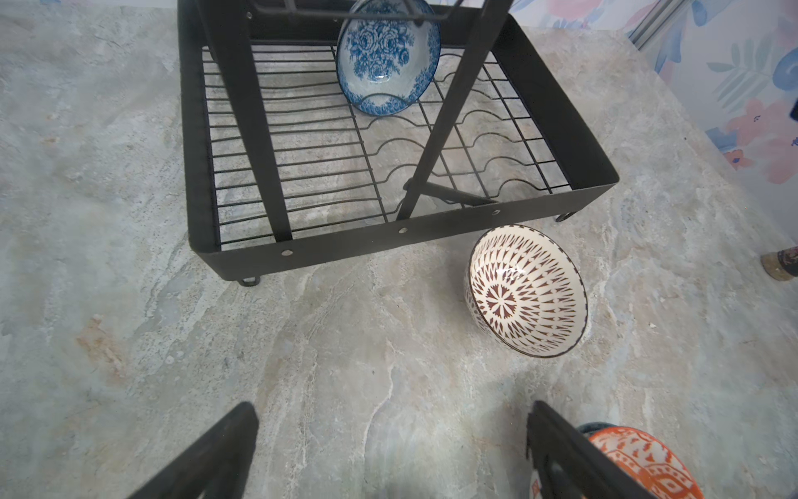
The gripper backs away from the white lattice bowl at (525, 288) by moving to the left.
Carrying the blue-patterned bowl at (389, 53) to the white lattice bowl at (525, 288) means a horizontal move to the right in the frame.
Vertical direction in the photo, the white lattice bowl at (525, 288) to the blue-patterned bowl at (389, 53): up.
